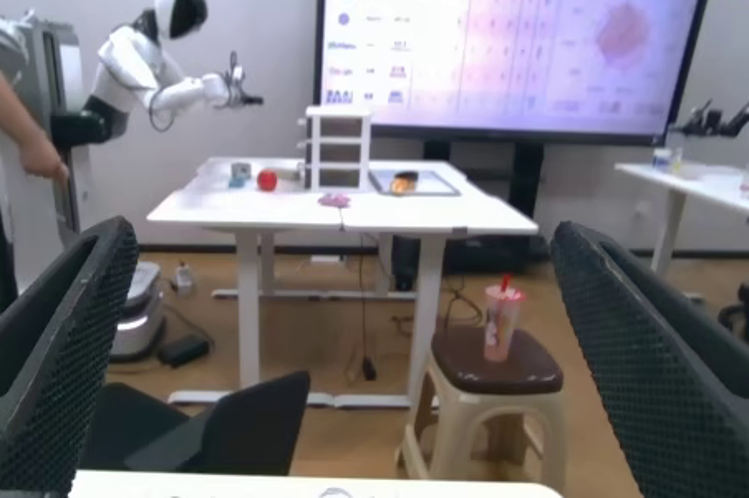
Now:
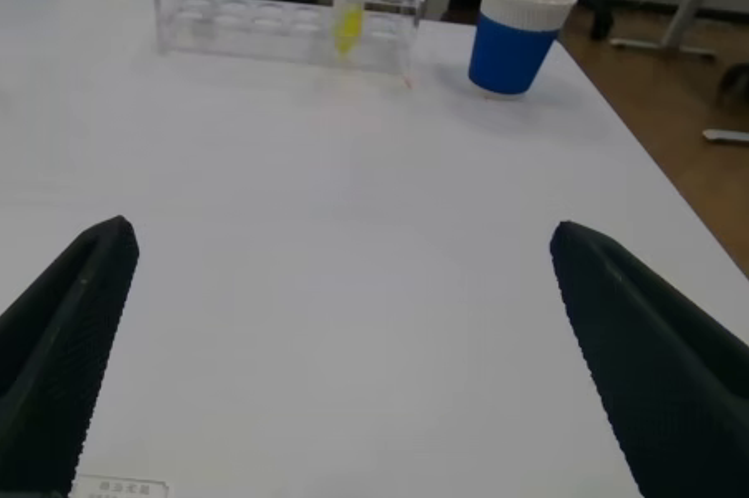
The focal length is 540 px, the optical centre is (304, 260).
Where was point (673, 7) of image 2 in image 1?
[648, 252]
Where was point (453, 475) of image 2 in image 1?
out of view
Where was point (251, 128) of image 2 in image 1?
out of view
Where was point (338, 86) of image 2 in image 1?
out of view
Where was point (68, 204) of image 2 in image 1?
out of view
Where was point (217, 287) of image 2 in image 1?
out of view
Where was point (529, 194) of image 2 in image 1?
out of view
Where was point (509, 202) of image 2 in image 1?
out of view
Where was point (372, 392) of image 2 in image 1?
out of view
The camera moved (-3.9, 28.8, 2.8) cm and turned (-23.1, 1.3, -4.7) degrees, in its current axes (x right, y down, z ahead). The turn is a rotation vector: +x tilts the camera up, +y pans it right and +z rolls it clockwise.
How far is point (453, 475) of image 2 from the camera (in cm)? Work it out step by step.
In image 1: out of view, so can't triangulate
Depth by eye ≈ 23.1 cm
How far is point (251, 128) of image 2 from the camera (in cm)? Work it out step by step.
In image 1: out of view, so can't triangulate
Depth by eye ≈ 42.2 cm
